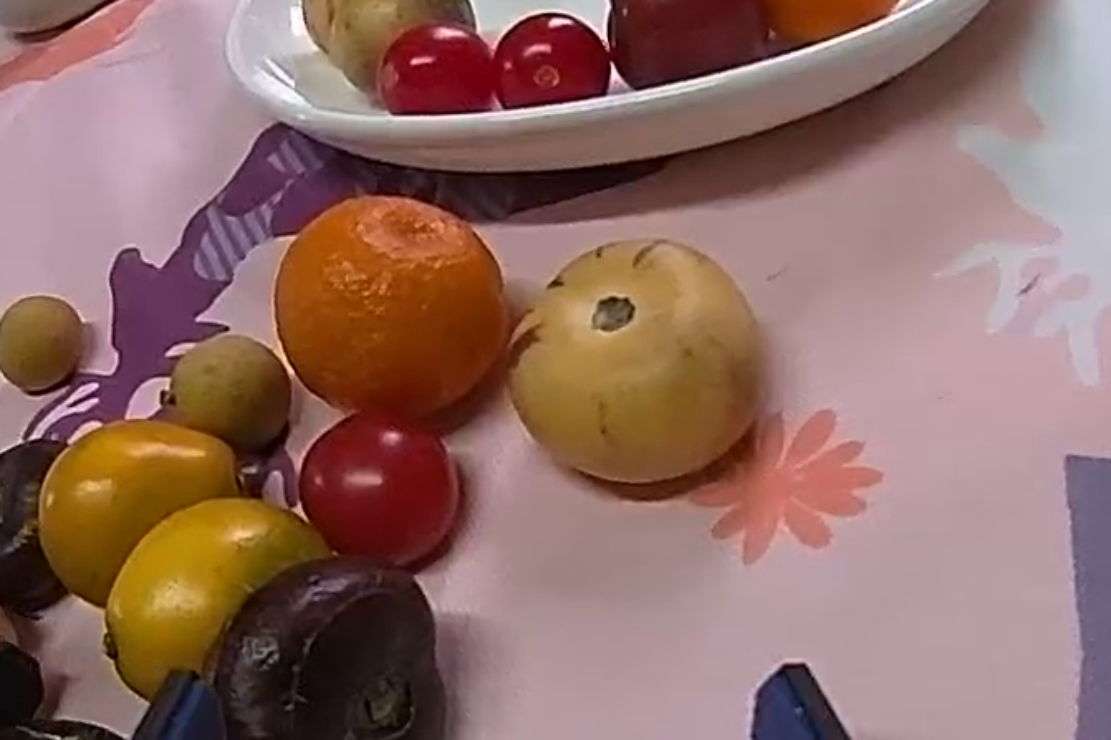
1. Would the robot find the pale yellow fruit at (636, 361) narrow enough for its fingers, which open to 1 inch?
No.
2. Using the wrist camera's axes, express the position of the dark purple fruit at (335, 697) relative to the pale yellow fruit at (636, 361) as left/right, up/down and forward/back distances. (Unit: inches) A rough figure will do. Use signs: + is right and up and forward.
[-2, -2, -1]
